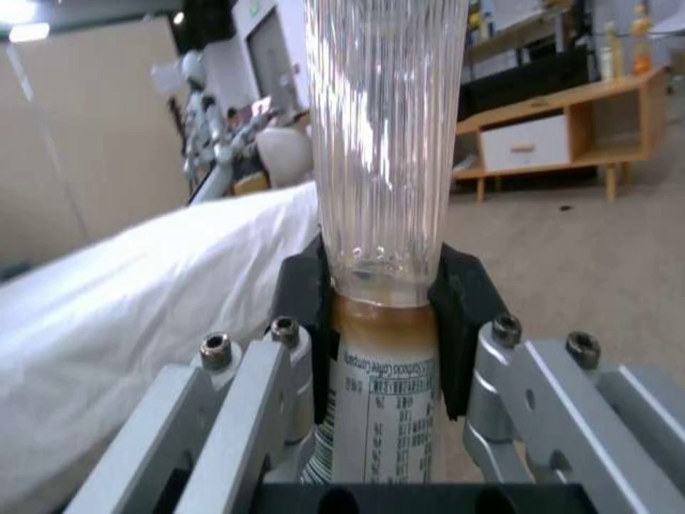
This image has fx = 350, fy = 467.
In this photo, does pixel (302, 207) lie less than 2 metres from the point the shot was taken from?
Yes.
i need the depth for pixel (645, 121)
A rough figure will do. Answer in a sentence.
The distance from the camera to pixel (645, 121) comes out to 1.5 metres.
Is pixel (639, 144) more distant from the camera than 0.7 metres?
Yes.
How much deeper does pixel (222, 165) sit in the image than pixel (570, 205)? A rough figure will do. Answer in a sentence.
The range offset of pixel (222, 165) beyond pixel (570, 205) is 0.8 metres.
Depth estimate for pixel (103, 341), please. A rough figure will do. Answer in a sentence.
Pixel (103, 341) sits 0.6 metres from the camera.
